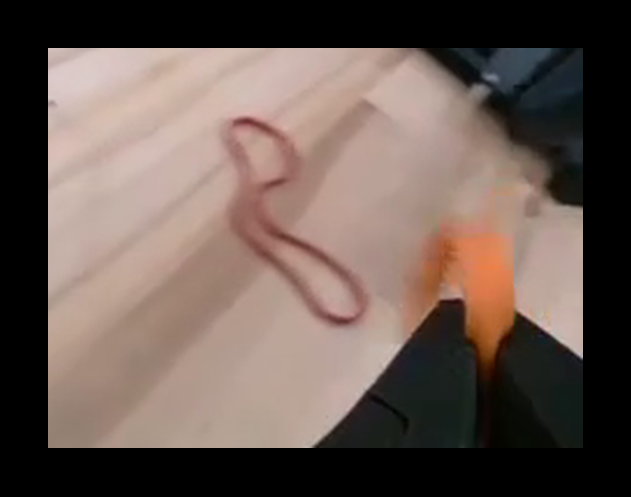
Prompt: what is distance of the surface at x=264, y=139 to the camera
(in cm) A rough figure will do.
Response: 42

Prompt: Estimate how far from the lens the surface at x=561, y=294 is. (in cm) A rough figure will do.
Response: 47

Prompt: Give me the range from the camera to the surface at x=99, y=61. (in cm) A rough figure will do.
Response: 40

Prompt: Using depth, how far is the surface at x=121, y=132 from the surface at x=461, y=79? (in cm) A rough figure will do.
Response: 31

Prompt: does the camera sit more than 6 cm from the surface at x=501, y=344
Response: Yes

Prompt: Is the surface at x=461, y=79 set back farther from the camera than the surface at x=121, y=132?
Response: Yes

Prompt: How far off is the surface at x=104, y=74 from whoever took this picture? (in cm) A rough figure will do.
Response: 40

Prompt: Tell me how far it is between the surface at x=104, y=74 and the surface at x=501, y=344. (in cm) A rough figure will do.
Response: 35

